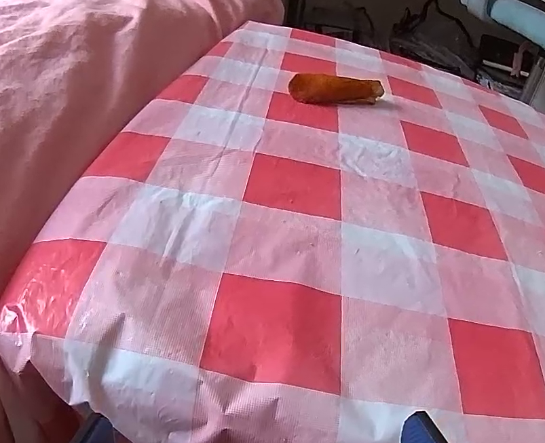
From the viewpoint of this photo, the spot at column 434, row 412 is 0.150 metres away.
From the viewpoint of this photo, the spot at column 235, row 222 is 0.218 metres away.
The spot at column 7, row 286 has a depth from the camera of 0.171 metres.
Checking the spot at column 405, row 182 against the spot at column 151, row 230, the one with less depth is the spot at column 151, row 230.
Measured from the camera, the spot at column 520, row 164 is 0.349 metres away.
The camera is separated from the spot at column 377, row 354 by 0.169 metres.
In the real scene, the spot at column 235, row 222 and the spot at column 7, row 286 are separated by 0.121 metres, point to point.
